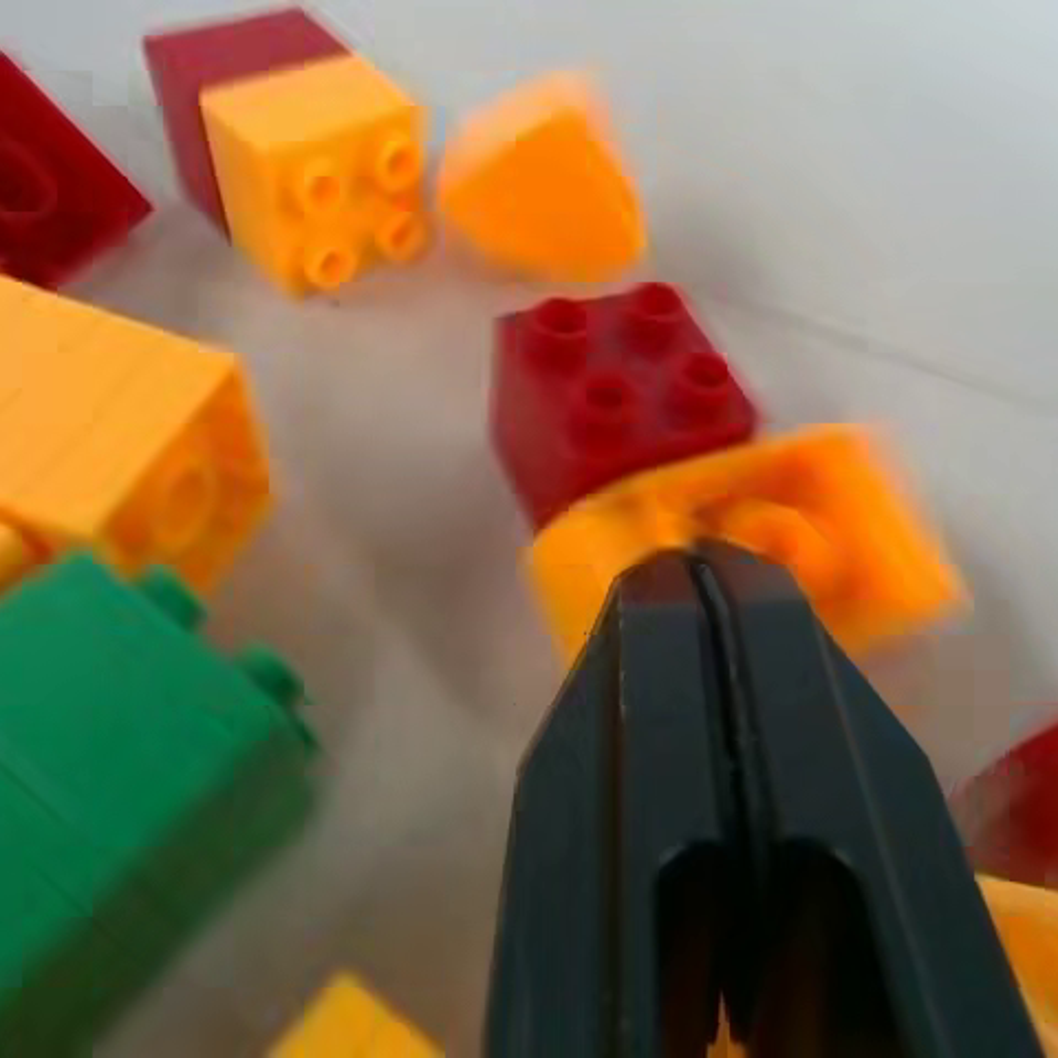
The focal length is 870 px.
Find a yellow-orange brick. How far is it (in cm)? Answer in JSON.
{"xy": [316, 153], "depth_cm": 13.5}
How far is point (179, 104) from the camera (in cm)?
14.2
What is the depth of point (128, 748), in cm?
7.8
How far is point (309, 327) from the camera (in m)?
0.152
